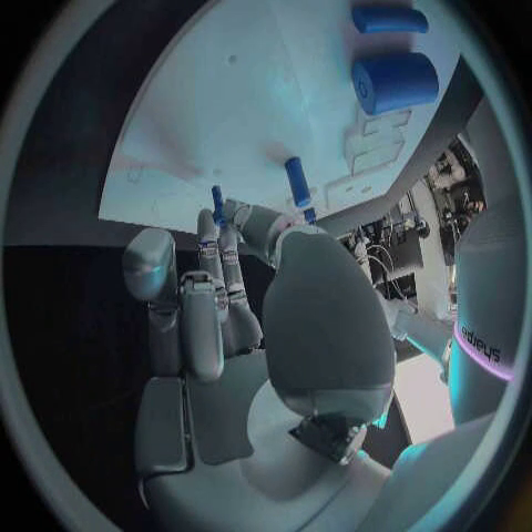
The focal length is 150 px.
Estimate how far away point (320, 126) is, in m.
0.105
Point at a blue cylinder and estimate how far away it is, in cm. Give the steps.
Position in the image: (296, 176)
Edge pixels: (291, 158), (304, 206)
Span in pixels = sqrt((304 - 291)**2 + (206 - 158)**2) = 50 px
Real span ~ 4.1 cm
Depth = focal length * real span / span in pixels = 150 * 4.1 / 50 = 12.3 cm
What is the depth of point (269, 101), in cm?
7.8
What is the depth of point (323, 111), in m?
0.090
